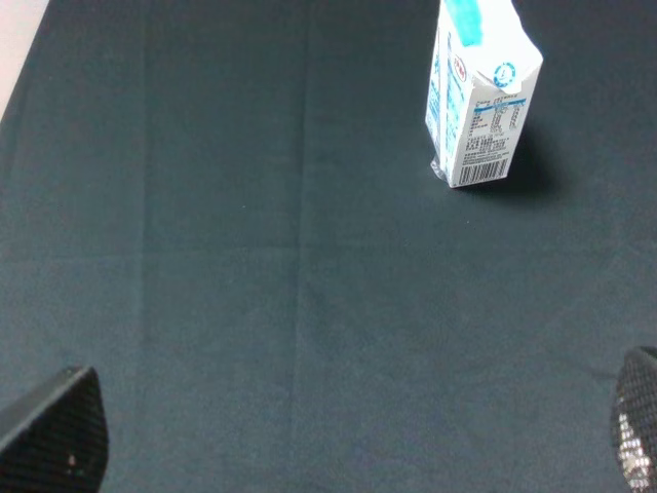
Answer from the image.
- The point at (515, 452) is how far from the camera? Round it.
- 34 cm
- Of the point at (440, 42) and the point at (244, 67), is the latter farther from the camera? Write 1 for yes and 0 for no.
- 1
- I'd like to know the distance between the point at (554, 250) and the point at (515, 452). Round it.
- 13 cm
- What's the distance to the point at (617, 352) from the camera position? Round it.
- 37 cm
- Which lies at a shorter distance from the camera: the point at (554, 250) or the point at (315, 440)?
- The point at (315, 440)
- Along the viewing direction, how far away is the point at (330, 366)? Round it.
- 37 cm
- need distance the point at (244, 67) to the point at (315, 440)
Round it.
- 30 cm
